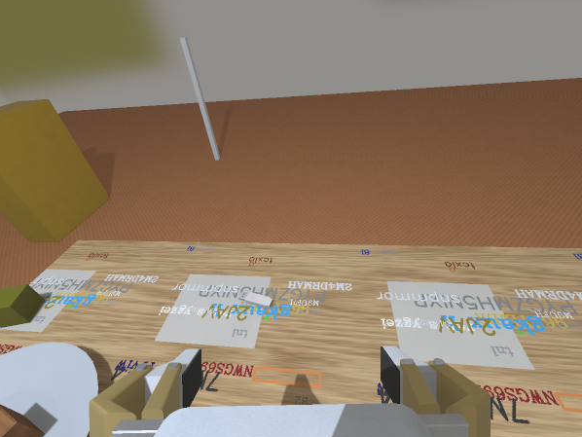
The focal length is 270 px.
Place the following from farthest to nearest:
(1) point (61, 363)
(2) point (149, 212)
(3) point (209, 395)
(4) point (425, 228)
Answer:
(2) point (149, 212) → (4) point (425, 228) → (1) point (61, 363) → (3) point (209, 395)

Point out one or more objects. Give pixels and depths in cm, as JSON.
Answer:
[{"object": "USB stick", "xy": [256, 299], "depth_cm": 38.7}, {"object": "cube", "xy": [8, 432], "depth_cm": 25.1}, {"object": "block", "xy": [13, 306], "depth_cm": 38.3}]

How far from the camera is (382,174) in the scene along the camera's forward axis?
2.07 metres

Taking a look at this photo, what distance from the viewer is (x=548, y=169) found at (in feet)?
6.26

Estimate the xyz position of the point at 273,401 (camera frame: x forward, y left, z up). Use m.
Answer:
(0.289, 0.019, -0.201)

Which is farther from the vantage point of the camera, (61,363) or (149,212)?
(149,212)

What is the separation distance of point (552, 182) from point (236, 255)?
229.4 cm

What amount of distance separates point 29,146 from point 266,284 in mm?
1993

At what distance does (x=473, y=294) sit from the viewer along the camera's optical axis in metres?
0.37

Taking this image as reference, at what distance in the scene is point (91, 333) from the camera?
0.38 meters

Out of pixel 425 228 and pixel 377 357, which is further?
pixel 425 228

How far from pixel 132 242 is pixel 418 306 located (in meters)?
0.52

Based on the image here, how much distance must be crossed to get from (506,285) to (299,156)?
222.2 centimetres

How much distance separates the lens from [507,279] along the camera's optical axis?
383 millimetres

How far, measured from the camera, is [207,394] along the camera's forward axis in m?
0.30

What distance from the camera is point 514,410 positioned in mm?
262

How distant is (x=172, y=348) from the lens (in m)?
0.35

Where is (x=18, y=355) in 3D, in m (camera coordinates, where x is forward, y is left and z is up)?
(0.339, 0.346, -0.174)
